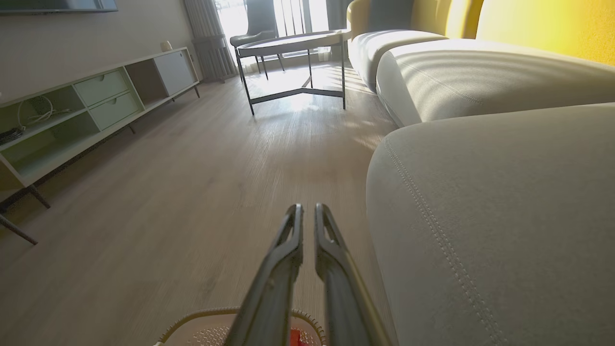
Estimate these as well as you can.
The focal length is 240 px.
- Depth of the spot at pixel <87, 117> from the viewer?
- 122.4 centimetres.
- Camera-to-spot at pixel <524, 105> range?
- 58.3 centimetres.
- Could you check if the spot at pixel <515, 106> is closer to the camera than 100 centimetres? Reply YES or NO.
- YES.
